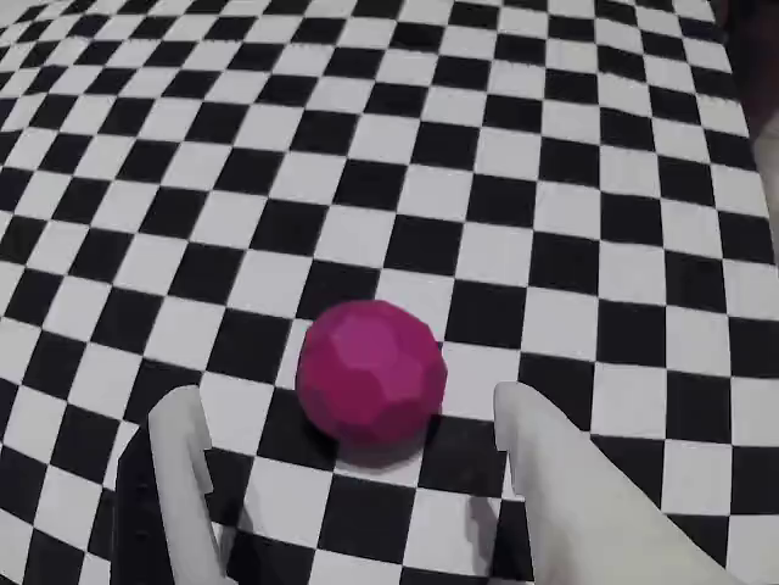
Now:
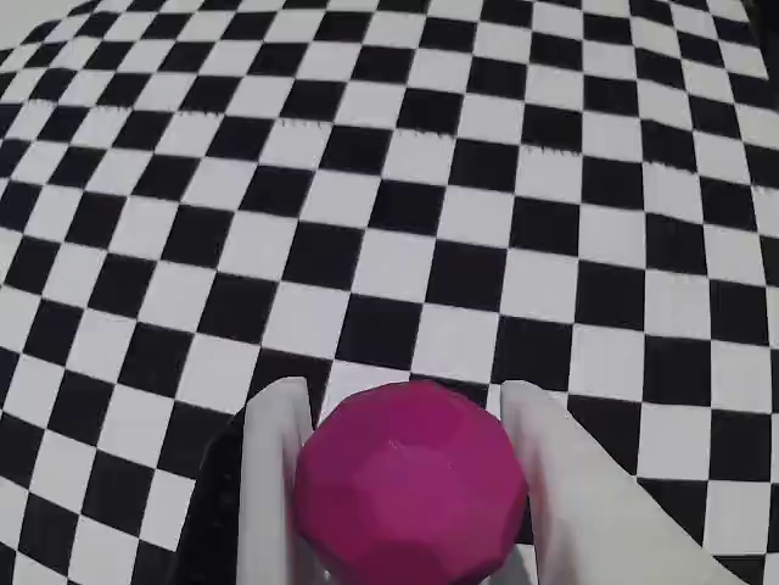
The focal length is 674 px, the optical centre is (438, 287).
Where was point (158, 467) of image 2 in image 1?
[168, 294]
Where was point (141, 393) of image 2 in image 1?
[159, 238]
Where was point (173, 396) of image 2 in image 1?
[188, 238]
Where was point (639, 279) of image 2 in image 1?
[594, 152]
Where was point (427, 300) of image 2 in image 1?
[413, 162]
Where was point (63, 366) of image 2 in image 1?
[88, 225]
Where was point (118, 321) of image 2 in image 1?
[142, 186]
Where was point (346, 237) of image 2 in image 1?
[345, 118]
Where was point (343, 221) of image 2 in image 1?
[342, 109]
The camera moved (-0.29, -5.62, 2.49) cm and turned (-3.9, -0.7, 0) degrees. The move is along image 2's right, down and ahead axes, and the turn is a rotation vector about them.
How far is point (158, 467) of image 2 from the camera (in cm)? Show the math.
Match in image 1: (168, 294)
Lens distortion: too large to triangulate
Depth ≈ 15.3 cm
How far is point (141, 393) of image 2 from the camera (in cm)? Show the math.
Match in image 1: (159, 238)
Lens distortion: too large to triangulate
Depth ≈ 16.3 cm
